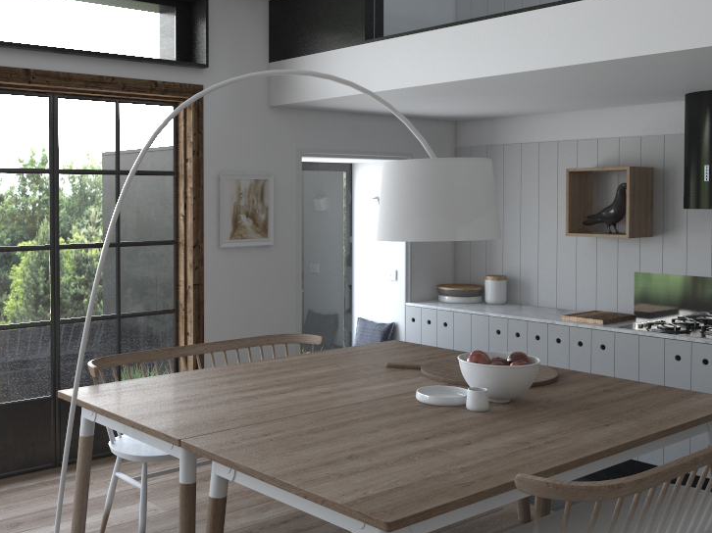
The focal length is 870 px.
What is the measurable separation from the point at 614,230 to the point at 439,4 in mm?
2221

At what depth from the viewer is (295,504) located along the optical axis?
2.55 meters

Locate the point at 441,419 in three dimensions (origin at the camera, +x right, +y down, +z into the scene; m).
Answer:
(0.30, 0.55, 3.20)

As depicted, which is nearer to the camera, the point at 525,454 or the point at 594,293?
the point at 525,454

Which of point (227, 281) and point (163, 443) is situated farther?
point (227, 281)

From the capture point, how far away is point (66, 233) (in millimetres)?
4832

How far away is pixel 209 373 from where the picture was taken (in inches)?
154

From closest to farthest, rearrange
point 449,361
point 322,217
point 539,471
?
point 539,471 < point 449,361 < point 322,217

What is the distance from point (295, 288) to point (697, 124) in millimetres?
2642

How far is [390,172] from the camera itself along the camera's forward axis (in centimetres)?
313

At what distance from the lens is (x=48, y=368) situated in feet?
15.8

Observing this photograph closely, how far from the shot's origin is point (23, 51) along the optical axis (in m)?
4.43

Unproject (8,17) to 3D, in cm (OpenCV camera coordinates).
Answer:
(-189, -136, 448)

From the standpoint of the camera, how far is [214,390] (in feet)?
11.8

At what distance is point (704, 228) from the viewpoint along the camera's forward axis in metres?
5.65

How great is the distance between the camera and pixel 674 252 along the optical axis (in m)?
5.79

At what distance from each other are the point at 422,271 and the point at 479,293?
46 centimetres

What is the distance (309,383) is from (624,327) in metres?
2.50

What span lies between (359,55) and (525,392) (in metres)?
2.30

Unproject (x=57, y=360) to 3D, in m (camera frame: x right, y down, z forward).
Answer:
(-1.70, 0.54, 4.84)

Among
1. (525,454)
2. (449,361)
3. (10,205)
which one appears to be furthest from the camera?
(10,205)

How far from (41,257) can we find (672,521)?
3.45 m

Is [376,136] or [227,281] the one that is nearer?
[227,281]
